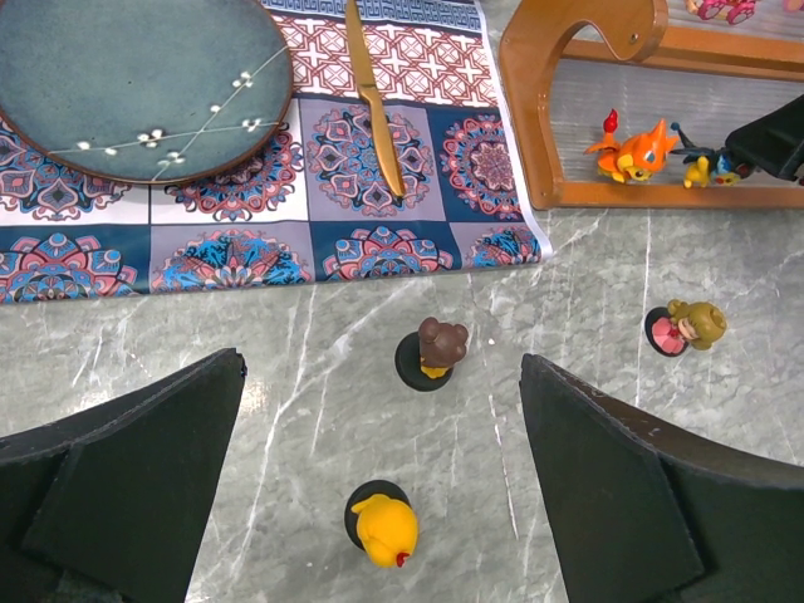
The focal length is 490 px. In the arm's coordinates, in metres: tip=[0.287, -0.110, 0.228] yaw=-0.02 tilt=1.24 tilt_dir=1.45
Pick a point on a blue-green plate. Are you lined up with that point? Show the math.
Blue-green plate: at (130, 91)
Spot straight below the gripper: (311, 430)
Offset right in the image ≈ -0.158 m
Offset up in the image ≈ 0.245 m
Image right, in the arm's axes = (cos(yaw), sin(yaw)) = (cos(-0.02), sin(-0.02)) = (1.000, -0.020)
Image up, in the arm's axes = (-sin(yaw), cos(yaw)) = (0.020, 1.000)
Move = offset right × image right + offset up × image up = -0.158 × (1.000, -0.020) + 0.245 × (0.020, 1.000) = (-0.153, 0.248) m
Target = tip + move = (0.287, -0.110) + (-0.153, 0.248) = (0.134, 0.138) m
Length of the move = √((-0.153)² + 0.248²) = 0.291 m
Lined up (within 0.02 m)? 0.291 ≥ 0.02, so no
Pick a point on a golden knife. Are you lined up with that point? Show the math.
Golden knife: at (358, 50)
Spot straight below the gripper: (311, 430)
Offset right in the image ≈ 0.017 m
Offset up in the image ≈ 0.336 m
Image right, in the arm's axes = (cos(yaw), sin(yaw)) = (cos(-0.02), sin(-0.02)) = (1.000, -0.020)
Image up, in the arm's axes = (-sin(yaw), cos(yaw)) = (0.020, 1.000)
Move = offset right × image right + offset up × image up = 0.017 × (1.000, -0.020) + 0.336 × (0.020, 1.000) = (0.024, 0.336) m
Target = tip + move = (0.287, -0.110) + (0.024, 0.336) = (0.311, 0.226) m
Length of the move = √(0.024² + 0.336²) = 0.337 m
Lined up (within 0.02 m)? 0.337 ≥ 0.02, so no
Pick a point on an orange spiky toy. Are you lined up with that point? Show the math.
Orange spiky toy: at (635, 160)
Spot straight below the gripper: (311, 430)
Offset right in the image ≈ 0.244 m
Offset up in the image ≈ 0.220 m
Image right, in the arm's axes = (cos(yaw), sin(yaw)) = (cos(-0.02), sin(-0.02)) = (1.000, -0.020)
Image up, in the arm's axes = (-sin(yaw), cos(yaw)) = (0.020, 1.000)
Move = offset right × image right + offset up × image up = 0.244 × (1.000, -0.020) + 0.220 × (0.020, 1.000) = (0.248, 0.215) m
Target = tip + move = (0.287, -0.110) + (0.248, 0.215) = (0.535, 0.105) m
Length of the move = √(0.248² + 0.215²) = 0.328 m
Lined up (within 0.02 m)? 0.328 ≥ 0.02, so no
